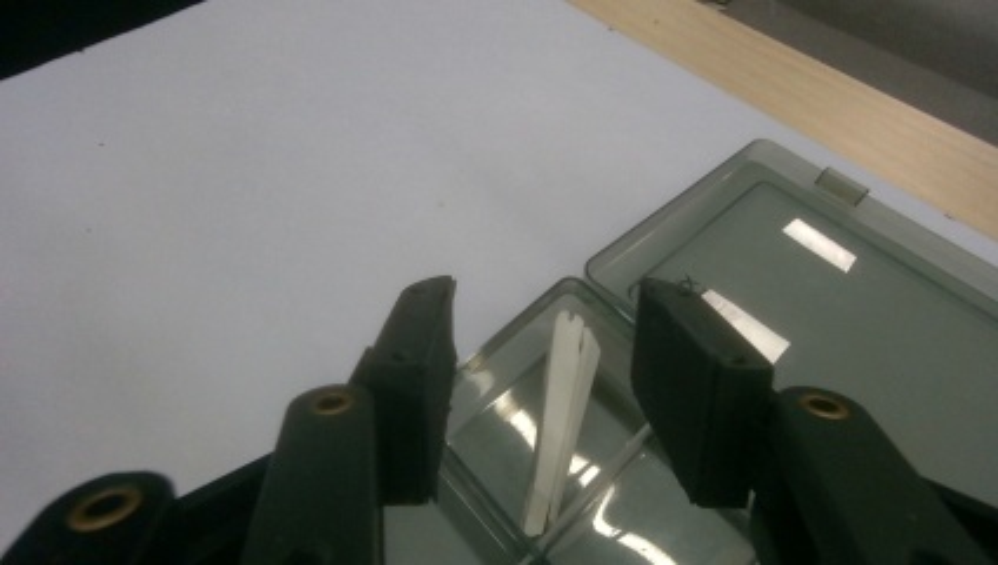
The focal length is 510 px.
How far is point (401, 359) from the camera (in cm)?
7.7
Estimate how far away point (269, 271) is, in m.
0.218
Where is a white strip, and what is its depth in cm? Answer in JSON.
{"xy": [563, 413], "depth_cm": 16.5}
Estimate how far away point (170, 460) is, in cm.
17.6
